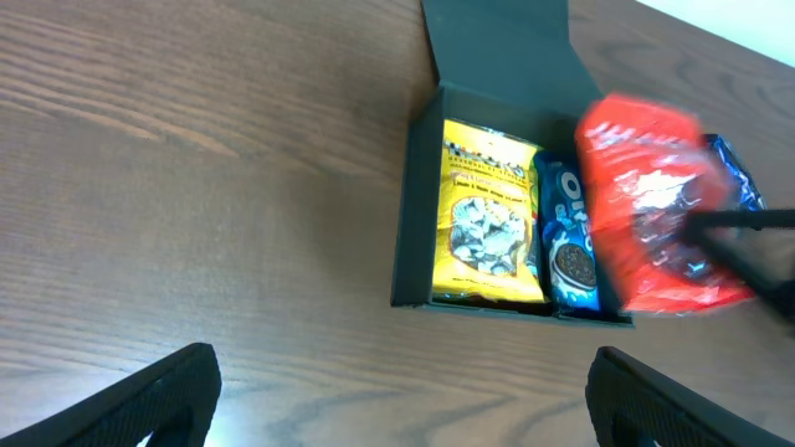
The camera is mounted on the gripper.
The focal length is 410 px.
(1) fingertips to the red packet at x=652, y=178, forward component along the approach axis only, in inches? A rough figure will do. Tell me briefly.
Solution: About 7in, forward only.
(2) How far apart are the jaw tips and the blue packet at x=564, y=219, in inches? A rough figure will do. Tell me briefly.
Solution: 13in from the fingertips.
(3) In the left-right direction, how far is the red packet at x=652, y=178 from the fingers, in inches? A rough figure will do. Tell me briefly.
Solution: Maybe 7in to the right.
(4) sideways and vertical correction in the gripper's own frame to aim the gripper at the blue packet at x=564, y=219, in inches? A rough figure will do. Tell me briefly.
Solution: Move the gripper 6in to the right and 4in down.
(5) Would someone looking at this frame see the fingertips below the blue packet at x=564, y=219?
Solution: Yes.
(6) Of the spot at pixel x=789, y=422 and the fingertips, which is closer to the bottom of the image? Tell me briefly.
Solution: The spot at pixel x=789, y=422 is closer to the bottom edge than the fingertips.
